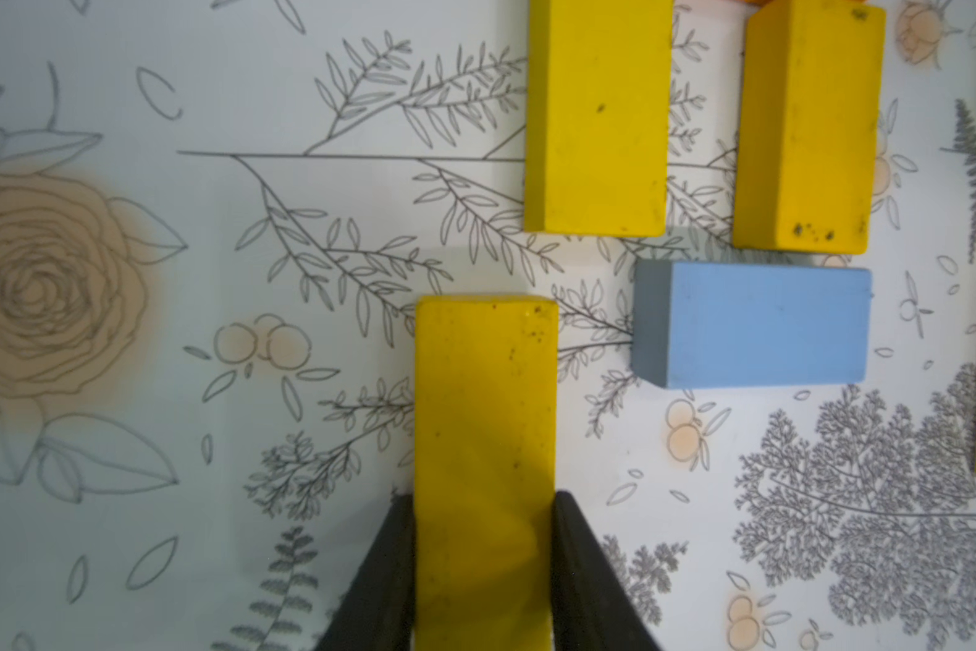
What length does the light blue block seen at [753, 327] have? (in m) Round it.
0.06

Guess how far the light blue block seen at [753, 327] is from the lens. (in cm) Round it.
10

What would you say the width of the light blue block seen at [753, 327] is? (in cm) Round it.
3

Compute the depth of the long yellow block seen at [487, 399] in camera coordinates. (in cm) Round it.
8

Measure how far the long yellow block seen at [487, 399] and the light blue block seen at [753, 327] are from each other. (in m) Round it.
0.07

